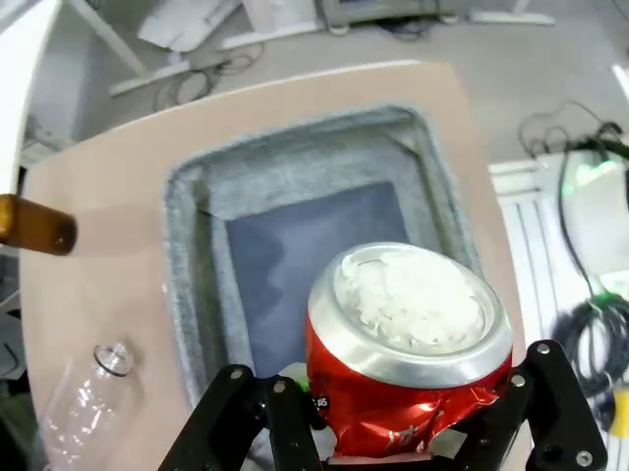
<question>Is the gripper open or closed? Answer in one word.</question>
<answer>Closed</answer>
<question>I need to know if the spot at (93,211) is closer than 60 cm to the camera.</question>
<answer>yes</answer>
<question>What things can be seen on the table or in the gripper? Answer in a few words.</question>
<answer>Grey fabric bin, red can, clear bottle, brown bottle</answer>
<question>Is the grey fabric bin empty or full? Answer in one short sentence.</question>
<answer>The grey fabric bin looks empty.</answer>
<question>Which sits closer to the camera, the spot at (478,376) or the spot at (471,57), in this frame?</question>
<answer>the spot at (478,376)</answer>
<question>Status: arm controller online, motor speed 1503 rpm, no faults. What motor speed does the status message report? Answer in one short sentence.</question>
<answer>The reported motor speed is 1503 rpm.</answer>
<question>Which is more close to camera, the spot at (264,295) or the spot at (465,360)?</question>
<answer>the spot at (465,360)</answer>
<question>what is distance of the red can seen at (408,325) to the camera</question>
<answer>9.0 cm</answer>
